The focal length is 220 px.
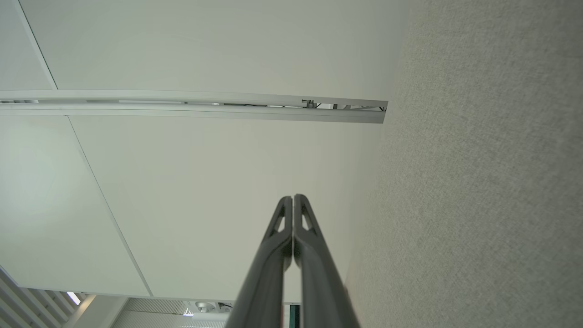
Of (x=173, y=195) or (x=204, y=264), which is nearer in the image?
(x=173, y=195)

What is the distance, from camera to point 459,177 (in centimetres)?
18.0

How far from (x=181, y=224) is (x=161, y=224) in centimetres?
8.0

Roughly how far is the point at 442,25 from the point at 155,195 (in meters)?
0.88

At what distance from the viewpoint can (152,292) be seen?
1.04 metres

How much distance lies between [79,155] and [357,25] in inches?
36.06

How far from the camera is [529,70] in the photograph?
0.12 metres

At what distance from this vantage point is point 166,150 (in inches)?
28.24

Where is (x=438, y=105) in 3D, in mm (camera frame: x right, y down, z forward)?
(147, -57, 221)

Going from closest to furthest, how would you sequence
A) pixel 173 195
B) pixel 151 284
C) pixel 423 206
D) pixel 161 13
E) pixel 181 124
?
pixel 423 206, pixel 161 13, pixel 181 124, pixel 173 195, pixel 151 284

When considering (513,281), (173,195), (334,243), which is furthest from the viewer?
(334,243)

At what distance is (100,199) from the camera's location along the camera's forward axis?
0.79 m

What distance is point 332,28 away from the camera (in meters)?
0.57

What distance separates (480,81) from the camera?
0.16 meters

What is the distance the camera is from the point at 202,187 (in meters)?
0.78

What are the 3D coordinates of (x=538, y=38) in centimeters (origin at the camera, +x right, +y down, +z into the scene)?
(14.0, -7.0, 11.8)

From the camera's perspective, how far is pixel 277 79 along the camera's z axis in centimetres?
63.7

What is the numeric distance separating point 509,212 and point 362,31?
0.57m

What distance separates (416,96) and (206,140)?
59.9cm

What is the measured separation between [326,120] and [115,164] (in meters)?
0.69

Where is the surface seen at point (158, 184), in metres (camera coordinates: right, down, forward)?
(-0.448, 0.072, 0.773)

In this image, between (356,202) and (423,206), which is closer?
(423,206)

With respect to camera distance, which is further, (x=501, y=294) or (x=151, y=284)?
(x=151, y=284)
